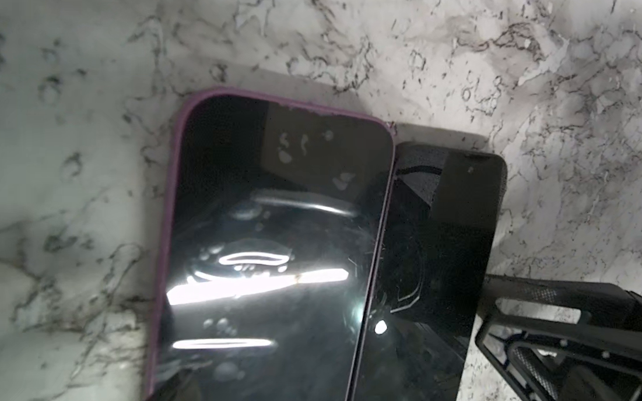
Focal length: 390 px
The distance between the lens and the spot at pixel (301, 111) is 4.6 inches.
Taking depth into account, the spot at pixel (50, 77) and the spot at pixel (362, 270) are 4.1 inches apart.
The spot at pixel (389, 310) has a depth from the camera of 6.3 inches.
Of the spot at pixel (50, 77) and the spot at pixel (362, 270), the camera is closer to the spot at pixel (50, 77).
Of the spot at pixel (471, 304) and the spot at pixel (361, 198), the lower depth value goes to the spot at pixel (361, 198).
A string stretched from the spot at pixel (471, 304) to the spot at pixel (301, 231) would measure 4.2 inches.
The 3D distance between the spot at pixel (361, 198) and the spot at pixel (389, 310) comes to 2.0 inches.
